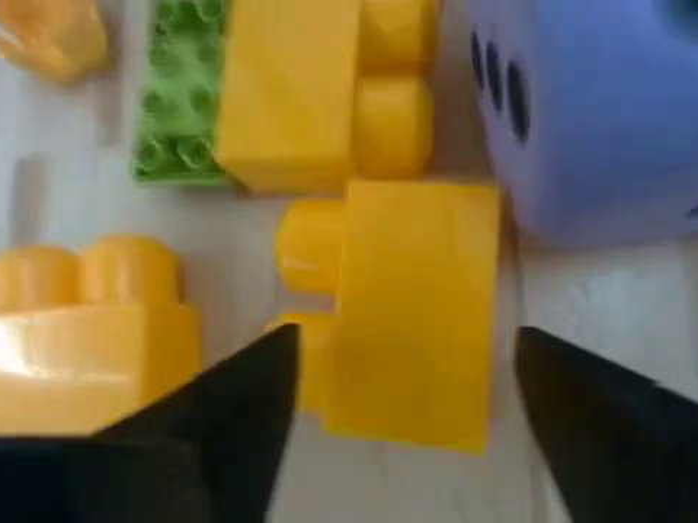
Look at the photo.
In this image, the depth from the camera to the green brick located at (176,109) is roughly 14.8 cm.
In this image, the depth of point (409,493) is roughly 13.3 cm.
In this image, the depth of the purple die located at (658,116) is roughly 6.7 cm.
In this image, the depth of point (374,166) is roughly 12.9 cm.
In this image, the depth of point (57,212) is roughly 17.2 cm.
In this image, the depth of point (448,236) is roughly 10.9 cm.
